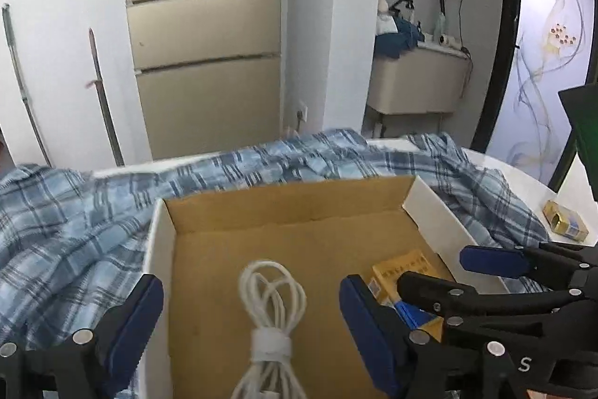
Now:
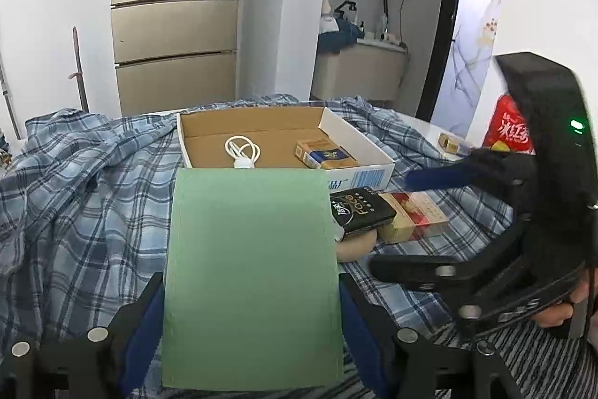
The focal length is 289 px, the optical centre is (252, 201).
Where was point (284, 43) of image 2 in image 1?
[336, 45]
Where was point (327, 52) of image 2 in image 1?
[384, 56]
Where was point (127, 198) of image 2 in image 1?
hidden
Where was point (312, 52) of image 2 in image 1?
[369, 58]
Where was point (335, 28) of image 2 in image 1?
[393, 29]
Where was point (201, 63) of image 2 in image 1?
[238, 69]
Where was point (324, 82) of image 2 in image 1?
[381, 91]
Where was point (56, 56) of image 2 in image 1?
[78, 59]
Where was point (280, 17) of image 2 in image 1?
[332, 14]
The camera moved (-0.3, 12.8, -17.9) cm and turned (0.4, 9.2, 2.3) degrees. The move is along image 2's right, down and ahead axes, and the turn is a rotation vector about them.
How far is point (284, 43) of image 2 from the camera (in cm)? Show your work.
Match in image 1: (336, 45)
Lens distortion: too large to triangulate
Estimated depth: about 129.0 cm
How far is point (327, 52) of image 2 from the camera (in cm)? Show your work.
Match in image 1: (384, 56)
Lens distortion: too large to triangulate
Estimated depth: about 143.4 cm
